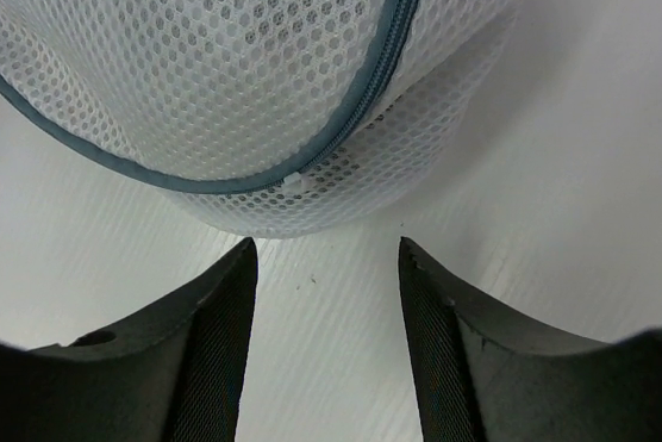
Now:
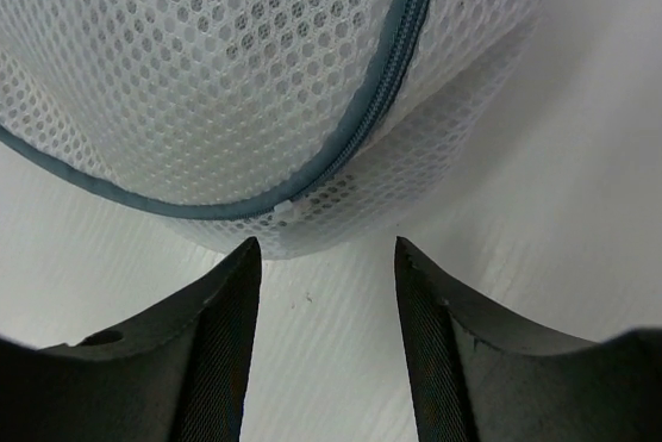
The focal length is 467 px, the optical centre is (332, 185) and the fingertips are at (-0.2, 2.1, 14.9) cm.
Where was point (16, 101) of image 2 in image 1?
[50, 88]
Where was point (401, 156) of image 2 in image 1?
[398, 136]
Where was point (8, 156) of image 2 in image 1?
[37, 137]
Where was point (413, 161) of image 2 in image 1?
[409, 141]
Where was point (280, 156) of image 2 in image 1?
[291, 131]
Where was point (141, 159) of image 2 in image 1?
[165, 135]
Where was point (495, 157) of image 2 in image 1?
[486, 144]
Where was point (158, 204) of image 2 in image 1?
[178, 180]
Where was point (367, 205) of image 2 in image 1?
[367, 184]
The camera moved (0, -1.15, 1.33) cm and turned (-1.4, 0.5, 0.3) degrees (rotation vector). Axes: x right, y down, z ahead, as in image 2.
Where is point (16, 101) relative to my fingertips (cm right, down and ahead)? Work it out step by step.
Same point in image 1: (50, 88)
Lens distortion: small
Without the rotation = (50, 88) rotated by (1.4, -0.5, -0.3) degrees = (42, 77)
Shift in x = 42 − 16 = 26 px
Pixels from centre = 42 − 332 = -290 px
Depth = (focal length × move right − pixels from centre × move ahead) / shift = (467 × 0 − (-290) × 1.33) / 26 = (0 − (-385.7)) / 26 = 385.7 / 26 = 14.8 cm
Right of the camera ≈ -10.2 cm
Down from the camera ≈ -2.7 cm
Offset = (right, down, depth) − fingertips = (-10.2, -2.7, 14.8) − (-0.2, 2.1, 14.9) = (-10.0, -4.8, -0.1) cm
Would the fingertips close on that exact spot? no
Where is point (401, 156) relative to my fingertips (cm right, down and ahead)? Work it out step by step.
Same point in image 1: (398, 136)
Lens distortion: small
Without the rotation = (398, 136) rotated by (1.4, -0.5, -0.3) degrees = (394, 124)
Shift in y = 124 − 156 = -32 px
Pixels from centre = 124 − 185 = -61 px
Depth = (focal length × move down − pixels from centre × move ahead) / shift = (467 × (-1.15) − (-61) × 1.33) / (-32) = (-537.05 − (-81.13)) / (-32) = -455.92 / (-32) = 14.2 cm
Right of the camera = (x − centre x) × depth / focal length = (401 − 332) × 14.2 / 467 = 2.1 cm
Down from the camera = (y − centre y) × depth / focal length = (156 − 185) × 14.2 / 467 = -0.9 cm
Offset = (right, down, depth) − fingertips = (2.1, -0.9, 14.2) − (-0.2, 2.1, 14.9) = (2.3, -3.0, -0.7) cm
Would the fingertips close on that exact spot? no
